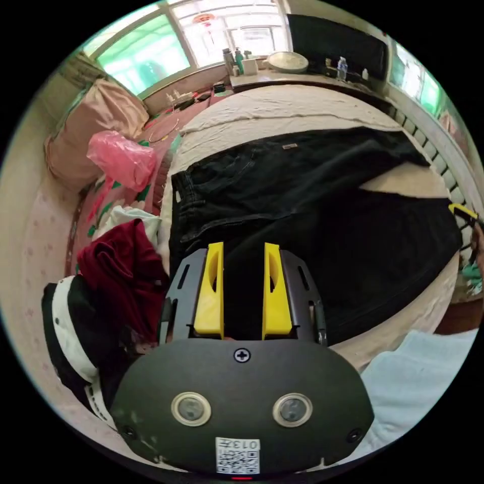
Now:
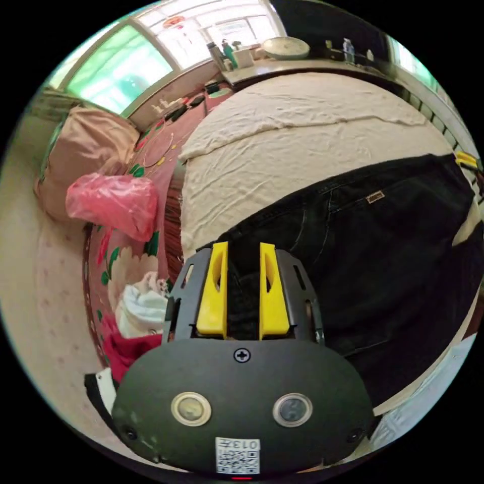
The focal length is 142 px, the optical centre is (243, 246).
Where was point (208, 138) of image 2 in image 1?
[203, 122]
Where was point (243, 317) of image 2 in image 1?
[193, 208]
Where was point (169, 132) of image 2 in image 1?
[176, 118]
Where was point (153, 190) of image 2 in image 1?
[154, 155]
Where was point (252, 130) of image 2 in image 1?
[232, 118]
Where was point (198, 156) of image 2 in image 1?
[193, 131]
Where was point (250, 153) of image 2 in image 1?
[225, 131]
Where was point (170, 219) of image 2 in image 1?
[163, 166]
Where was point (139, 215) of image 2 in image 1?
[140, 169]
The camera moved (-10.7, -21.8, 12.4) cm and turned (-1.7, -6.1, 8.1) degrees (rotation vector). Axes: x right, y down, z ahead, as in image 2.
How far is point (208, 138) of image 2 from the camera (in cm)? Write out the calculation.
Match in image 1: (203, 122)
Lens distortion: too large to triangulate
Depth by eye ≈ 39.9 cm
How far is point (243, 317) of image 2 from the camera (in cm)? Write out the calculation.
Match in image 1: (193, 208)
Lens distortion: too large to triangulate
Depth by eye ≈ 23.2 cm
